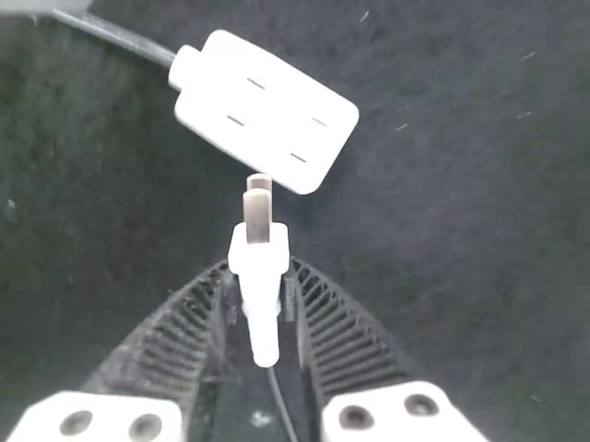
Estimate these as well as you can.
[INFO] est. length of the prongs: 2 cm
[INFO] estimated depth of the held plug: 11 cm
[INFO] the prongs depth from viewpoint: 11 cm
